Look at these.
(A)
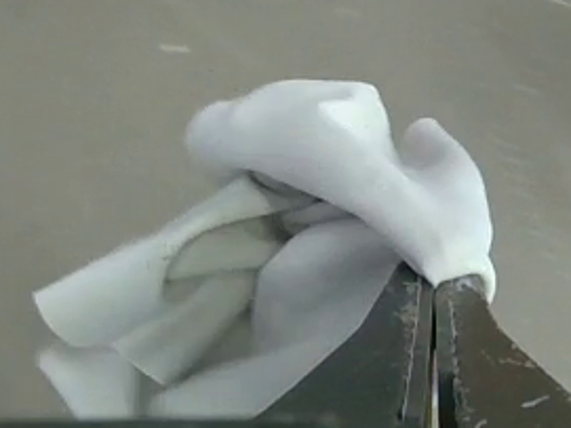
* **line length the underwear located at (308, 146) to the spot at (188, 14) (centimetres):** 39.4
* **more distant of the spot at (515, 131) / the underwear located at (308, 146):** spot at (515, 131)
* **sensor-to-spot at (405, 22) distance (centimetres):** 53.9
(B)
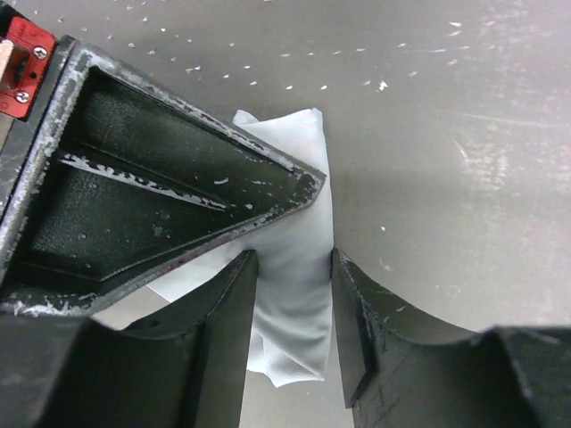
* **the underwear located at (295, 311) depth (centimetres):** 15.2
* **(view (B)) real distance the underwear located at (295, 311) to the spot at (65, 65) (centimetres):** 12.0
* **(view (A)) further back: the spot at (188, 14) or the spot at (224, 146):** spot at (188, 14)
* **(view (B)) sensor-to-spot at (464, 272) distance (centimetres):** 13.6
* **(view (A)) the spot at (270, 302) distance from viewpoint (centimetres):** 15.6
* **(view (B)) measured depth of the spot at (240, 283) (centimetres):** 10.6
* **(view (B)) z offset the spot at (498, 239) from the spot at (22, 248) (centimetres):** 4.7
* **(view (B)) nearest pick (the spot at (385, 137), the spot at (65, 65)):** spot at (65, 65)
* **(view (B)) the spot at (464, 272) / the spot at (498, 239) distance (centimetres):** 1.8
